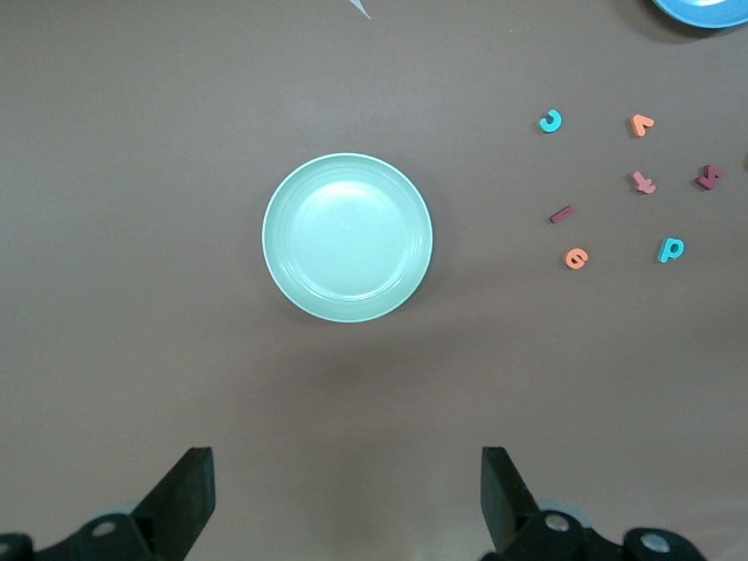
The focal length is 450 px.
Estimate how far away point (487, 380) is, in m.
0.592
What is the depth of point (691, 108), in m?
0.530
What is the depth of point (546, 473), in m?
0.622
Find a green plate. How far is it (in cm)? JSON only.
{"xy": [346, 227], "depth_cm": 54.2}
